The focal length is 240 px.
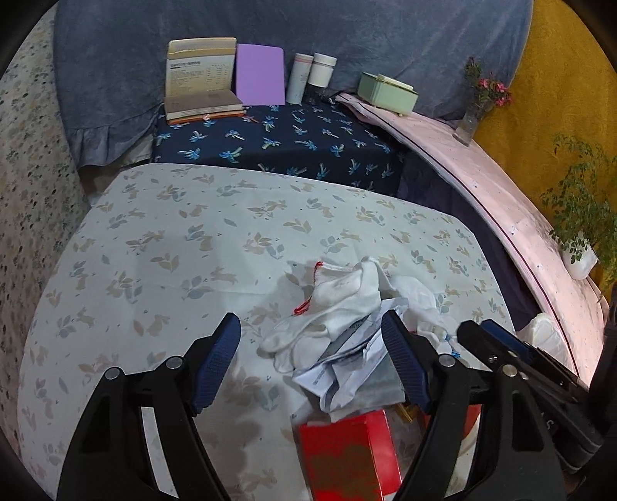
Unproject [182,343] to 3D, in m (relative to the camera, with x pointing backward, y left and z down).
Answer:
(-0.173, 0.110, 0.081)

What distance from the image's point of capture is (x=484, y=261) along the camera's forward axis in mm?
357

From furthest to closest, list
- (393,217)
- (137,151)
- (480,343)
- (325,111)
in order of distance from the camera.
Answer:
(325,111) → (137,151) → (393,217) → (480,343)

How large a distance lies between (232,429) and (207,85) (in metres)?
0.79

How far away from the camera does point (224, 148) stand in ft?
1.41

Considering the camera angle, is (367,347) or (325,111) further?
(325,111)

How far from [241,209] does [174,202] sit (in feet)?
0.31

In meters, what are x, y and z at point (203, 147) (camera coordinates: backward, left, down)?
(-0.418, 0.215, -0.209)

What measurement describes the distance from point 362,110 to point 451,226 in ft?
1.75

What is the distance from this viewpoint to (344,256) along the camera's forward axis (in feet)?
0.92

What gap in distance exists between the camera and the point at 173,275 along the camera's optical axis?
0.698ft

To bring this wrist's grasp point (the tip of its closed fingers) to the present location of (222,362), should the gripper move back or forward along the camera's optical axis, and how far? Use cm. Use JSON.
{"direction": "back", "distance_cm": 4.4}

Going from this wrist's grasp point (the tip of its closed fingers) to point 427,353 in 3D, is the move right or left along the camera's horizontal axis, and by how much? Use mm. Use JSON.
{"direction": "right", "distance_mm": 47}

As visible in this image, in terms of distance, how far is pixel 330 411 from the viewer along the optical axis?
0.15m

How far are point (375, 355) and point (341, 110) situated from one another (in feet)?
2.86

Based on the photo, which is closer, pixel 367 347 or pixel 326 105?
pixel 367 347

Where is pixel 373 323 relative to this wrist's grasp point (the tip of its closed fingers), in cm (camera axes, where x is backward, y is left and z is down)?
(-3.9, -4.9, 2.1)

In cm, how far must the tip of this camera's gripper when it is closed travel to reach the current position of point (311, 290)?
11.1

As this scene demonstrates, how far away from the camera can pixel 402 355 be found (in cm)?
8.6

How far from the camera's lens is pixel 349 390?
0.16m

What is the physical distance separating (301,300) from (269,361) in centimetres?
7.0

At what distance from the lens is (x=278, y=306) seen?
220 mm

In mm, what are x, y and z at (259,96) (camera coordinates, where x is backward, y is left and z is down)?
(-622, 156, -481)

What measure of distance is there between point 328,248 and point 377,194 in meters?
0.17

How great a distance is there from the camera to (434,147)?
1.786 feet

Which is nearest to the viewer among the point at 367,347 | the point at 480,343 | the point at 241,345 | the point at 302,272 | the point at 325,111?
the point at 480,343
